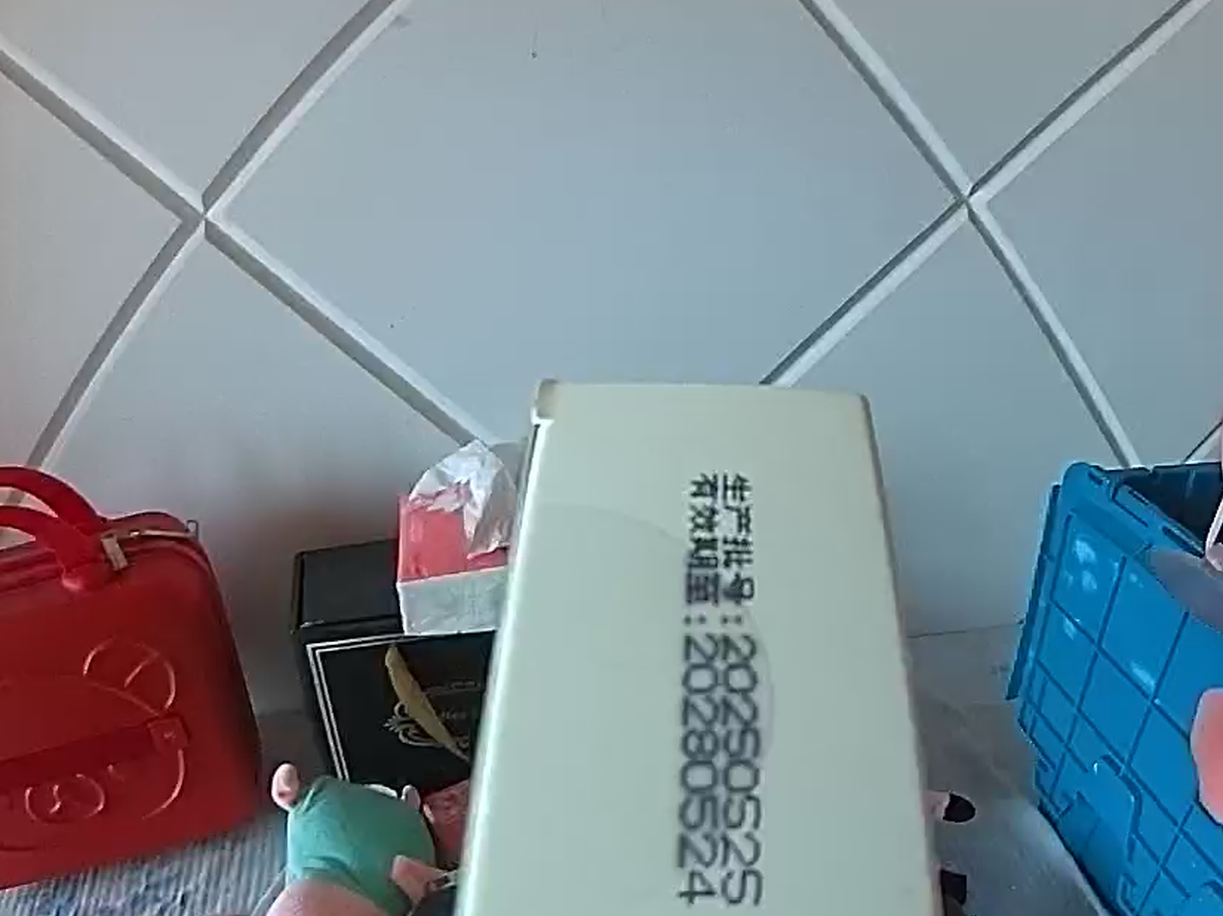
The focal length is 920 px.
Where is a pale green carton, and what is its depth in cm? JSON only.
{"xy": [691, 798], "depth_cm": 8.5}
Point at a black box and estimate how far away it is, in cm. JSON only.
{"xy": [387, 687], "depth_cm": 61.0}
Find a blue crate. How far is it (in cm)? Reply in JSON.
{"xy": [1143, 709], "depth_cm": 49.9}
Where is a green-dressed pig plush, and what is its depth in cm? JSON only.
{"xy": [343, 872], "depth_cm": 49.2}
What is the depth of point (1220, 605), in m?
0.437
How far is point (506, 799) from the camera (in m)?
0.086
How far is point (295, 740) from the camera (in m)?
0.737
